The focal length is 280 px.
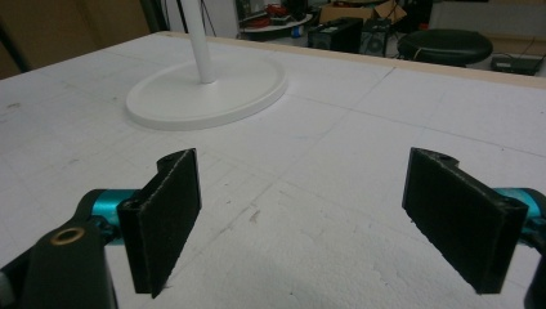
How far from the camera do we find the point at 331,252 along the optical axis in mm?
161

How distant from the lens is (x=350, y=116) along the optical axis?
280 millimetres

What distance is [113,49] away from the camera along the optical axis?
0.612m

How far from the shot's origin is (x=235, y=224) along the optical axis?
185 millimetres

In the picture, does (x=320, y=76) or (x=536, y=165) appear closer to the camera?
(x=536, y=165)

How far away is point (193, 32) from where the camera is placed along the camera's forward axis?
0.326 meters

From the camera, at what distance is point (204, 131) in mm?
286

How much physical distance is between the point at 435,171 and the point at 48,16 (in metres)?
1.819

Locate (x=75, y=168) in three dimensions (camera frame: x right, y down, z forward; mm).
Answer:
(-183, 13, 258)

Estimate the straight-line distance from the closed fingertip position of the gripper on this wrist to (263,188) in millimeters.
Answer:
101

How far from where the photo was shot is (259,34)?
2.712 m

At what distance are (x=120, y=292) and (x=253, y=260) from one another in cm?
7.5

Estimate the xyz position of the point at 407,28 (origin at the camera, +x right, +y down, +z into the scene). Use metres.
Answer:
(1.058, -0.981, 2.180)

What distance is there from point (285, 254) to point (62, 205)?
18.2cm

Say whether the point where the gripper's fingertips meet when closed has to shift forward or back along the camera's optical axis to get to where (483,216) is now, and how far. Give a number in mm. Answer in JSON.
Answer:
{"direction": "back", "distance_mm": 45}

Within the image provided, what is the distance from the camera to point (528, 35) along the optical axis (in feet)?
4.558

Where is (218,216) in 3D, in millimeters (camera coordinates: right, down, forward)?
(-37, 43, 192)

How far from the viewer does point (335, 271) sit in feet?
0.501

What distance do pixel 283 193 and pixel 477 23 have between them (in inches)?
72.26

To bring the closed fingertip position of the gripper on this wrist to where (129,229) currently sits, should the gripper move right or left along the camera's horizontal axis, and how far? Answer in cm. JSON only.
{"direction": "left", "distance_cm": 4.2}

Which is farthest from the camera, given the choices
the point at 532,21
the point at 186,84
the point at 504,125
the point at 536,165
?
the point at 532,21

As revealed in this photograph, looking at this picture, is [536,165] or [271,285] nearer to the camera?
[271,285]

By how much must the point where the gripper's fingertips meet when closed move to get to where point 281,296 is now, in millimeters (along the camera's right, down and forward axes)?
(-4, 67, 32)

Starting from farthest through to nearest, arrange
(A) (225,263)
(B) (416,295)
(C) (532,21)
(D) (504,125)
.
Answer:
1. (C) (532,21)
2. (D) (504,125)
3. (A) (225,263)
4. (B) (416,295)

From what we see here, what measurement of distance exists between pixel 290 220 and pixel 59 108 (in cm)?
37.0

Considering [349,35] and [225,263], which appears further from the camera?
[349,35]

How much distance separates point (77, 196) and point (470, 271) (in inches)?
10.21
